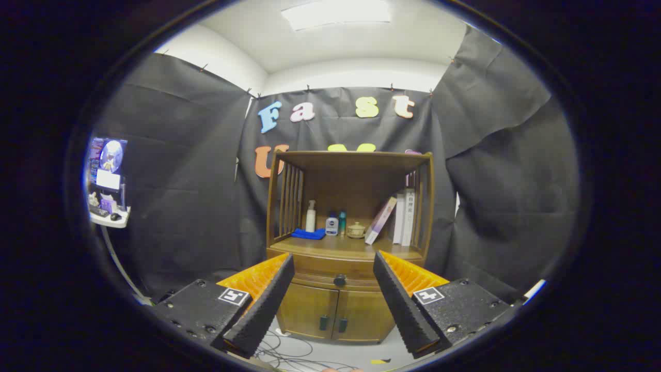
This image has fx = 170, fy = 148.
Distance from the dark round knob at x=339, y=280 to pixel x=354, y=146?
104.6 cm
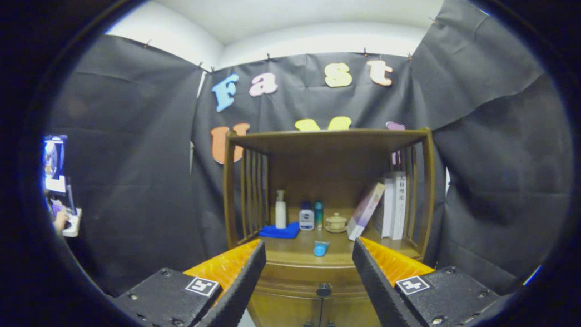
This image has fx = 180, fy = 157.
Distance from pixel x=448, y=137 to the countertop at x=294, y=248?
102.7 cm
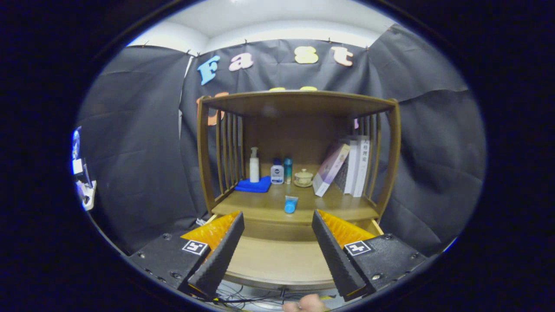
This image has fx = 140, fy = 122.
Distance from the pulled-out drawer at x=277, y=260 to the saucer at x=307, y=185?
38.4 cm
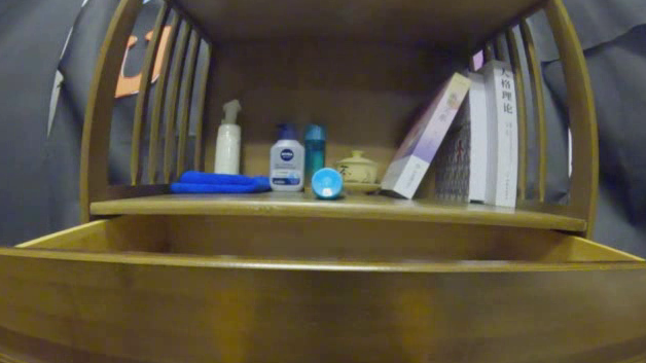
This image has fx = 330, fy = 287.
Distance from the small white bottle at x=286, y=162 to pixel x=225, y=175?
12.8 cm
